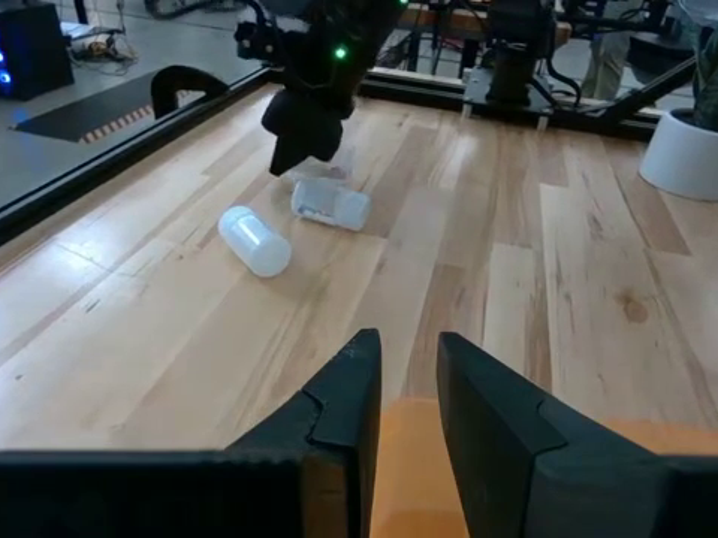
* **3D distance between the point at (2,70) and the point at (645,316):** 4391 mm
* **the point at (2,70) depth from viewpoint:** 3467 mm
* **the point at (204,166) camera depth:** 530 mm
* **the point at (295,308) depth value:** 345 mm
